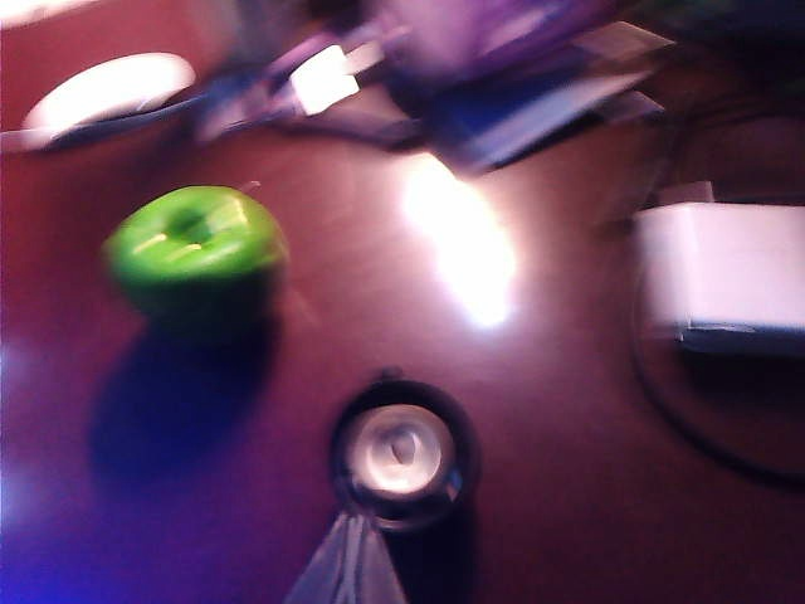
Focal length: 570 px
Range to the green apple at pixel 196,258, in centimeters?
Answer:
approximately 28.0 centimeters
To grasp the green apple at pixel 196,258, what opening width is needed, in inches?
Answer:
approximately 3.3 inches
